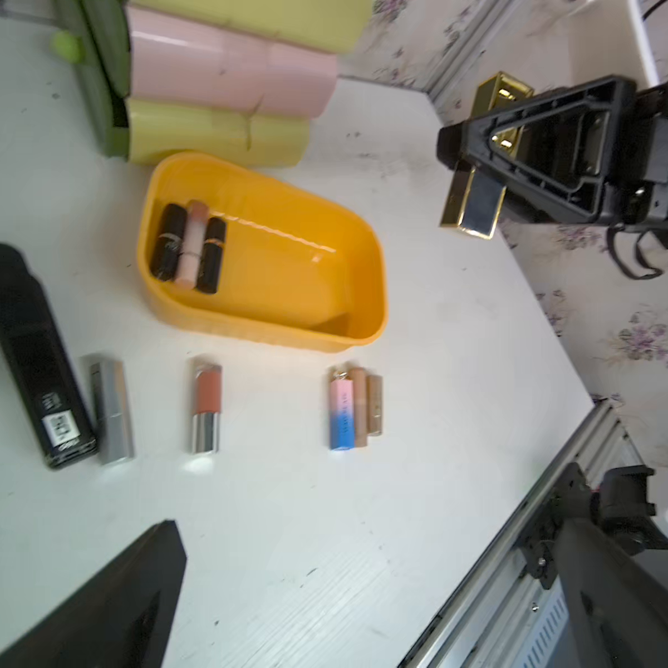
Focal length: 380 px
Q: If a robot misplaced the silver lipstick at (113, 411) onto the gold lipstick at (474, 201)'s location, which direction in the image fixes it, right or left?
A: left
Q: If the photo is revealed on screen with an upward wipe, which of the gold lipstick at (474, 201) or the silver lipstick at (113, 411) shows up first?
A: the silver lipstick
Q: If a vertical line swept across the image from left to right, which would it hit last: the gold lipstick at (474, 201) or the silver lipstick at (113, 411)?
A: the gold lipstick
Q: To bring the camera into contact with one of the silver lipstick at (113, 411) or the gold lipstick at (474, 201), which needs less travel?
A: the gold lipstick
Q: Would pushing the black tube toward the gripper mean moving it leftward in the camera's view?
A: no
Q: To hide the black tube, which half of the photo should you cover, the right or left?
A: left
